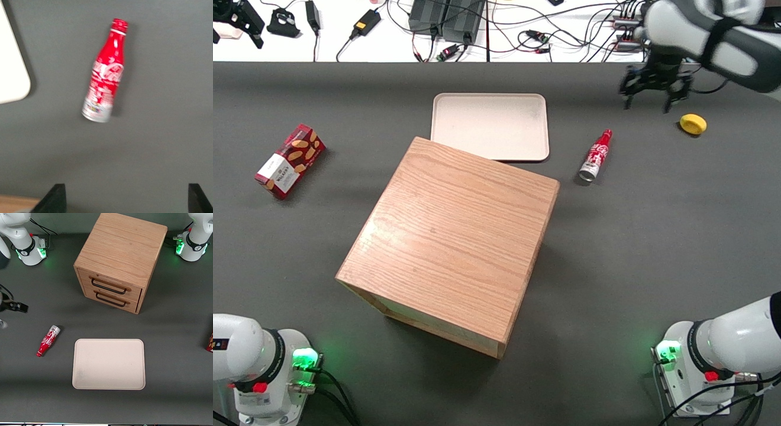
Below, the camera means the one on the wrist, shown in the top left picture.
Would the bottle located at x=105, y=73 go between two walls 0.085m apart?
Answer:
yes
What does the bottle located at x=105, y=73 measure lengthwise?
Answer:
roughly 0.189m
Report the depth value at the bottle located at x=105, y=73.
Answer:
roughly 0.366m
